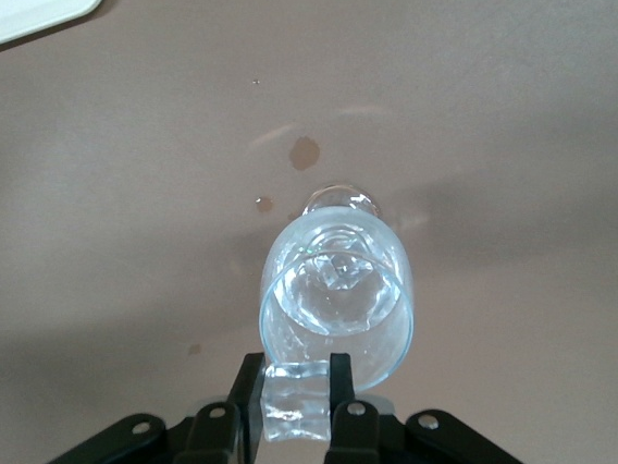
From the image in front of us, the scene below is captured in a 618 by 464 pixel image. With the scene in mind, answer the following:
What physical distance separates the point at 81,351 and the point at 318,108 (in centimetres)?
31.7

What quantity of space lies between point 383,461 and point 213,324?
0.304 metres

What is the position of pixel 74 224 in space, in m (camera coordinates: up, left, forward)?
(0.006, 0.208, 0.380)

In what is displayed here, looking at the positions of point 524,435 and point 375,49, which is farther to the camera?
point 524,435

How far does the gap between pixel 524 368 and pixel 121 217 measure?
1.267 ft

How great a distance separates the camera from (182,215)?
36.9cm

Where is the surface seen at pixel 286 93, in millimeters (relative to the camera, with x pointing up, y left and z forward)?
(113, 18, 340)

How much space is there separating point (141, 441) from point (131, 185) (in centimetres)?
29.9

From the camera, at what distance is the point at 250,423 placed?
129 millimetres

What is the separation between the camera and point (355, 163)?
1.141ft

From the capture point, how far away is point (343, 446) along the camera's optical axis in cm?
9.9

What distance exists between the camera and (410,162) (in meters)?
0.344

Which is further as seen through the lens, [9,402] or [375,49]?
[9,402]

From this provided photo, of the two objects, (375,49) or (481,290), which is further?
(481,290)

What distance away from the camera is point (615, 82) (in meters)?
0.317

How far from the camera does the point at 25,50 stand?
349mm

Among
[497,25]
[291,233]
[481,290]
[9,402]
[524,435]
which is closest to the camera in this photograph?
[291,233]

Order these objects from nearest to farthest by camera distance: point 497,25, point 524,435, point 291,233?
point 291,233 < point 497,25 < point 524,435

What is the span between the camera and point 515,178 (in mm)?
340

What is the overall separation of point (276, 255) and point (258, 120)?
0.154 meters

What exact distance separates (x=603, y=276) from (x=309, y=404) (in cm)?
32.8

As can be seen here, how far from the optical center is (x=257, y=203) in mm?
362

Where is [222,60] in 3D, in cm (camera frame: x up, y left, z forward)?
(13.8, 7.0, 33.8)
